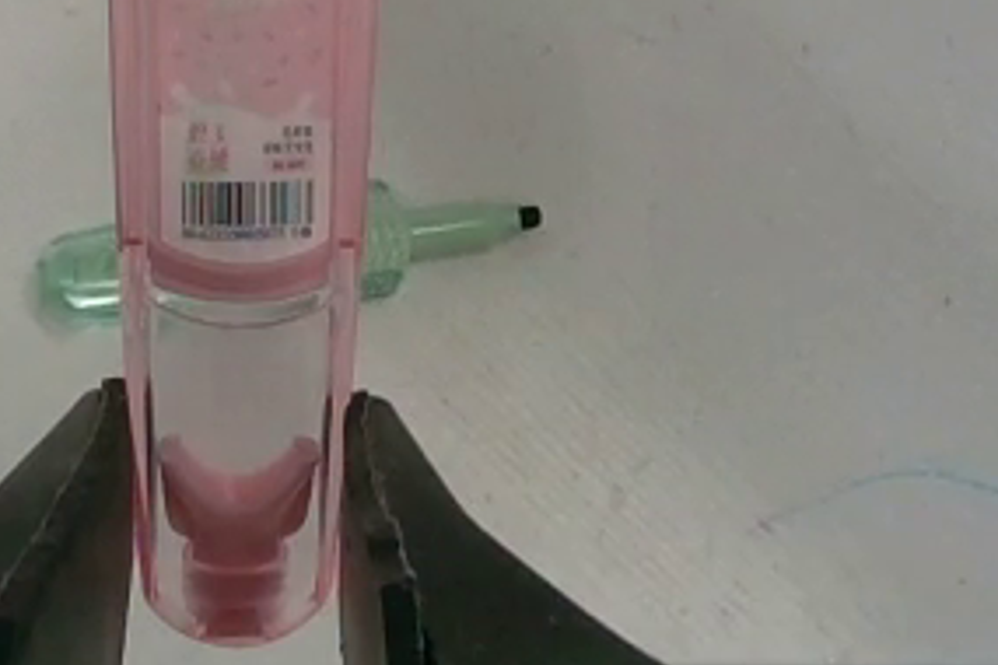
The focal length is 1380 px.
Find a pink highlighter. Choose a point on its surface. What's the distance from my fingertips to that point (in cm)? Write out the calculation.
Where the fingertips would meet: pixel (240, 425), depth ≈ 14.9 cm
Pink highlighter: pixel (239, 78), depth ≈ 12.9 cm
Ahead = object depth − fingertip depth = 12.9 − 14.9 = -2.0 cm
Right of the fingertips ≈ 0.1 cm
Down from the fingertips ≈ -3.5 cm
Straight-line distance = √(ahead² + right² + down²) = √((-2.0)² + 0.1² + (-3.5)²) = 4.0 cm
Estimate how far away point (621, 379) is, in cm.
31.6
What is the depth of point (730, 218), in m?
0.322
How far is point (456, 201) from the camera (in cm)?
32.6
